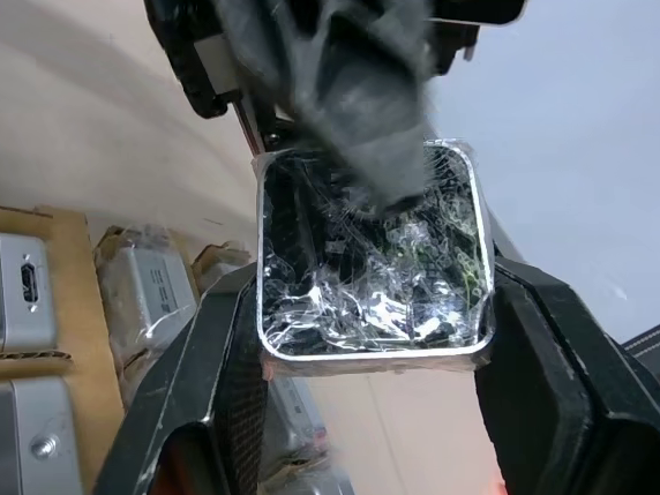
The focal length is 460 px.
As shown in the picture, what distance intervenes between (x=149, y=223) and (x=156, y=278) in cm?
9.0

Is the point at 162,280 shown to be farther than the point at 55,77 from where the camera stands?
No

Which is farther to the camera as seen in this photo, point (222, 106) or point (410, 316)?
point (222, 106)

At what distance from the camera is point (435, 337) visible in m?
0.075

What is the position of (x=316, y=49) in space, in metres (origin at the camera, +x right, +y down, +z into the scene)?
(-0.002, -0.028, 0.065)

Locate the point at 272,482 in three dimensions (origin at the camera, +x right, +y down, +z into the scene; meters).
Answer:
(-0.020, 0.084, 0.164)

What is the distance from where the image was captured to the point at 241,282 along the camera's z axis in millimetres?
84

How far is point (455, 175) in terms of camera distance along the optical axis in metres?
0.084

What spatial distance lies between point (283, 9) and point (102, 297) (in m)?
0.126

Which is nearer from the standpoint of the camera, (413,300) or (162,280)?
(413,300)

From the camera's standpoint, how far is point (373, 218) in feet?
0.271

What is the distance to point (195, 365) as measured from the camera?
2.55 inches

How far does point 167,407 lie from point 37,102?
0.245m

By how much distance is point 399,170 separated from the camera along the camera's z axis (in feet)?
0.243

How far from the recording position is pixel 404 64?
0.066 meters

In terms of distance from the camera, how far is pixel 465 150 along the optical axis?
0.085 m

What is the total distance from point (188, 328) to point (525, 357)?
0.051m

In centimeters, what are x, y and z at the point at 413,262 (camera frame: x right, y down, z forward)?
(1.5, 0.3, 8.0)

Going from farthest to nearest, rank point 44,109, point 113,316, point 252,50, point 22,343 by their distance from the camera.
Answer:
point 44,109, point 113,316, point 22,343, point 252,50

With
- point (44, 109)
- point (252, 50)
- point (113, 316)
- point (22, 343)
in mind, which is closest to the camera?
point (252, 50)

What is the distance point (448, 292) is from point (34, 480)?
10.4cm

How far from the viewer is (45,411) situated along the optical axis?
11.5 cm

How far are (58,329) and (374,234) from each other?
0.103 meters
